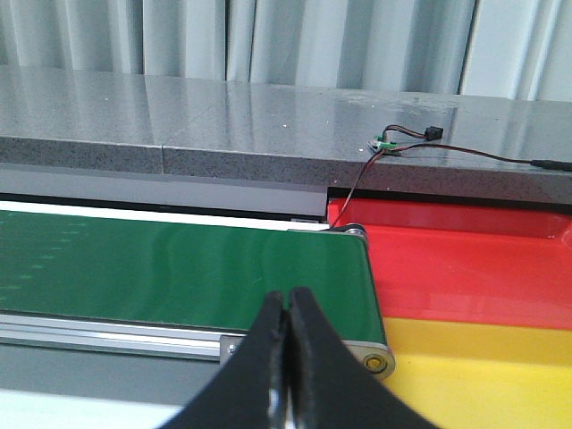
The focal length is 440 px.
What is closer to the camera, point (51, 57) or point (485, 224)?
point (485, 224)

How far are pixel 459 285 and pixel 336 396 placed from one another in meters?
0.453

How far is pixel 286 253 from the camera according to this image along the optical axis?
39.1 cm

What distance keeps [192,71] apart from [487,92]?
74.5 cm

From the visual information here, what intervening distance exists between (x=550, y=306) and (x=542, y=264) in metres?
0.092

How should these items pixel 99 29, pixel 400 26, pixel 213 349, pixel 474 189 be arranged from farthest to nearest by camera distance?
pixel 99 29 > pixel 400 26 > pixel 474 189 > pixel 213 349

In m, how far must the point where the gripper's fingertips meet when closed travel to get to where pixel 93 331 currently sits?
0.230

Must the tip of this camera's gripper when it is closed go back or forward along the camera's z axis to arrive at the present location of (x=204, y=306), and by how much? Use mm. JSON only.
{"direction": "forward", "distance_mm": 201}

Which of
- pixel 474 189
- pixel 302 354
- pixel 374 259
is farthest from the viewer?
pixel 474 189

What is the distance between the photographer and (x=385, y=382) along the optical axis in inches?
13.74

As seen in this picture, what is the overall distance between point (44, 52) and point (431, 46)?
1.012 meters

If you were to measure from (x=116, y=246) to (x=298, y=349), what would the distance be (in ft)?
1.112

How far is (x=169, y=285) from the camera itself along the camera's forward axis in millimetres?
339

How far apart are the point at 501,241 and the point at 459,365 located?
264mm

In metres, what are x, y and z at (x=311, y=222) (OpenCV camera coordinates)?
(0.041, 0.025, 0.622)

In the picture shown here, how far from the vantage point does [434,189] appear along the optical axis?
1.878ft

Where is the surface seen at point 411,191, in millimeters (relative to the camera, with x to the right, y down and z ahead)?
(168, -16, 575)

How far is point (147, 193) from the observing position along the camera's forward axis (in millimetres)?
620

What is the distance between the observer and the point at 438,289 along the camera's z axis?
47.1cm

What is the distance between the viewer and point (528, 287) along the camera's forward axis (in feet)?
1.580

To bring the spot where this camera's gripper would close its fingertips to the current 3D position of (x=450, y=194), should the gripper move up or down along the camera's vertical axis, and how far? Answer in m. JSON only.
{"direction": "up", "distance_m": 0.045}

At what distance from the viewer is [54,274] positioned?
345 mm

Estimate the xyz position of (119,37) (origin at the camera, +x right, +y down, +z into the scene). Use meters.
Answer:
(-0.419, -0.425, 1.136)

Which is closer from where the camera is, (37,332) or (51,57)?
(37,332)

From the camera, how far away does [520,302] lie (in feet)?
1.491

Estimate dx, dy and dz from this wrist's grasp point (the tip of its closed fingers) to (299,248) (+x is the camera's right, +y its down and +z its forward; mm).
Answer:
(13, 8, 286)

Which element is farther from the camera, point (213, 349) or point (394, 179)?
point (394, 179)
